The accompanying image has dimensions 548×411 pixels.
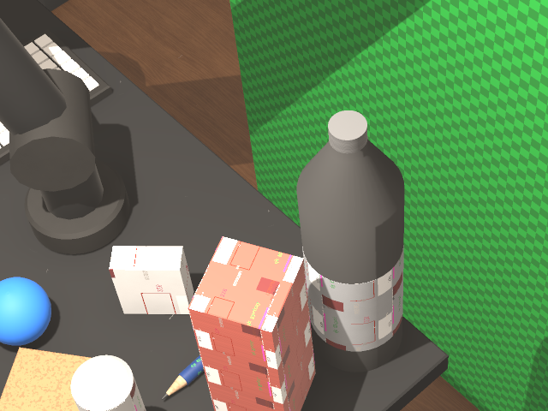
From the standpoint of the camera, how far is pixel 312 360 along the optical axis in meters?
1.107

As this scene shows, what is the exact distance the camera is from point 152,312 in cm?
118.4

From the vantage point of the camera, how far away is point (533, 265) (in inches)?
62.19

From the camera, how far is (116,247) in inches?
44.88

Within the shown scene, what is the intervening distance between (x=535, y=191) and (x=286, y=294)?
1.989 ft

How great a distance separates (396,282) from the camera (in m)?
1.041

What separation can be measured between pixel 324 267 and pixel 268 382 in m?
0.110

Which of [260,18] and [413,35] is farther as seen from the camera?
[260,18]

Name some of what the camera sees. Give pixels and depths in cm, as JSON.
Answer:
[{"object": "bottle", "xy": [353, 247], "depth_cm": 96.3}]

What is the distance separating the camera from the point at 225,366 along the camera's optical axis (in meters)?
1.017

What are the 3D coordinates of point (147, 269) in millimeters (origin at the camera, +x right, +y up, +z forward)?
(-119, -60, 1122)

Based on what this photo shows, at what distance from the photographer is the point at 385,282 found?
102.2 centimetres

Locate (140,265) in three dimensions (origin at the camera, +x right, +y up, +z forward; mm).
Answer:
(-126, -57, 1125)

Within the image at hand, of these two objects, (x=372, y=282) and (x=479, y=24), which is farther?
(x=479, y=24)

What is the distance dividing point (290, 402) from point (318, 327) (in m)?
0.077

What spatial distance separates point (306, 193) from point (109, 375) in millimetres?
228

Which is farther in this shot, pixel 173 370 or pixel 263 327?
pixel 173 370

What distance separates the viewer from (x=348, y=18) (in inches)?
61.94
